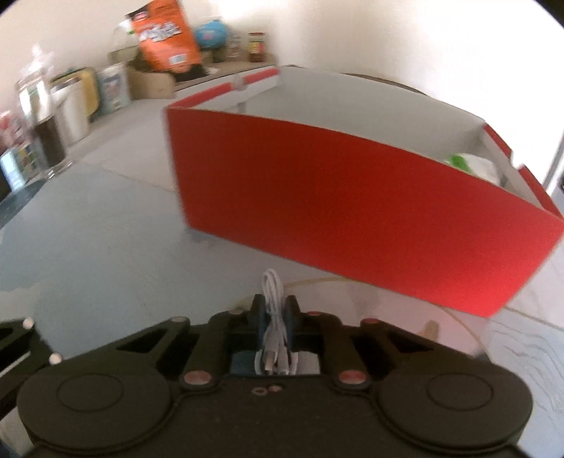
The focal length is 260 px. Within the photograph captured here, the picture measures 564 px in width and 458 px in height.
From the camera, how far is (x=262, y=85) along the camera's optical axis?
0.253m

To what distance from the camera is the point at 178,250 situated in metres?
0.203

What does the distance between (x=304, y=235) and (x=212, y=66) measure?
3.191ft

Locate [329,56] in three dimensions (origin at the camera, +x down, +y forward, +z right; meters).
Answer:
(-0.727, 0.835, 0.204)

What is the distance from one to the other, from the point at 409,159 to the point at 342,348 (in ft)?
0.300

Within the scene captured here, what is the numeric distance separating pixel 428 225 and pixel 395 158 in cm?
4.5

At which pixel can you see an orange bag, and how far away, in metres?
(164,35), 0.465 metres

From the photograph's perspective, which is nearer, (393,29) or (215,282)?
(215,282)

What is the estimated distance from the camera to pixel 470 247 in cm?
12.5

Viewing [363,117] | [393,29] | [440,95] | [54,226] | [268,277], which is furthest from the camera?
[440,95]

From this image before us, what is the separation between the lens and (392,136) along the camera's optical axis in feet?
0.937

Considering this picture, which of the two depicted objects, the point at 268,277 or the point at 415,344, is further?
the point at 268,277

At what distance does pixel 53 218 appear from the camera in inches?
8.94

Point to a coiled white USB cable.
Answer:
[273,317]

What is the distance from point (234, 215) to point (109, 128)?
17.85 inches

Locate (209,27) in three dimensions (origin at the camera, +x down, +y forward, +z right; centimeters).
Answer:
(-88.6, 79.4, -28.0)

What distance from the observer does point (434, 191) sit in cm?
11.5

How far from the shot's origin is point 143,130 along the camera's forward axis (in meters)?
0.397

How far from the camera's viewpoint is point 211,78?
0.640m
